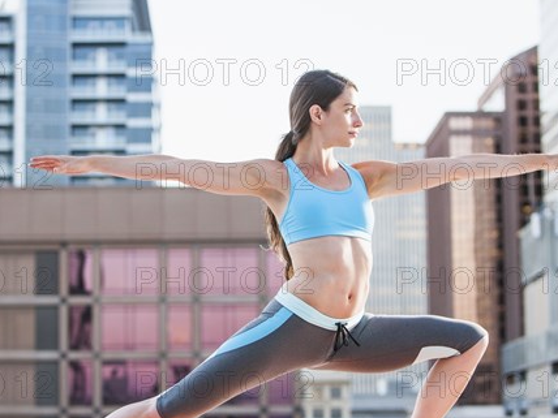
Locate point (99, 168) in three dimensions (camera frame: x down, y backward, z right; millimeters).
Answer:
(-161, -5142, -713)

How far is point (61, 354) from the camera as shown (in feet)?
168

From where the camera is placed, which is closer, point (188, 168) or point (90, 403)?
point (188, 168)

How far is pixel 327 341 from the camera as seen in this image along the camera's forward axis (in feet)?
17.3

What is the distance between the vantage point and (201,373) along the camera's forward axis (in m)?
5.17

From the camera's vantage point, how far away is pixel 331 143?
18.1 ft

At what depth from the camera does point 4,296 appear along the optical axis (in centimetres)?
5240

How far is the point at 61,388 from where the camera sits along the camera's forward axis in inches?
1996

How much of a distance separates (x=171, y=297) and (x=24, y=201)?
7.34 m

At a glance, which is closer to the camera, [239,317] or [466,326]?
[466,326]

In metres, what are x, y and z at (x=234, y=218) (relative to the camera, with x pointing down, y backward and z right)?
(0.37, -52.07, -1.81)

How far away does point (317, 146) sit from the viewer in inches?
218

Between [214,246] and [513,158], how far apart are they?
1856 inches

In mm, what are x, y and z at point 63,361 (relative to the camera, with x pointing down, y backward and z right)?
(6051, -51183, -8560)

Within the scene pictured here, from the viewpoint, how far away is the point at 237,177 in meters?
5.34

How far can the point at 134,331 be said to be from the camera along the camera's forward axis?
51.8 meters

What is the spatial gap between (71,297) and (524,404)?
123ft

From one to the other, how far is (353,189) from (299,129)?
14.3 inches

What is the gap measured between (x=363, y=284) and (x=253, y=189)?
1.98 feet

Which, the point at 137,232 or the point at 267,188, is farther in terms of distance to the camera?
the point at 137,232

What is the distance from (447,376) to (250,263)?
46661mm
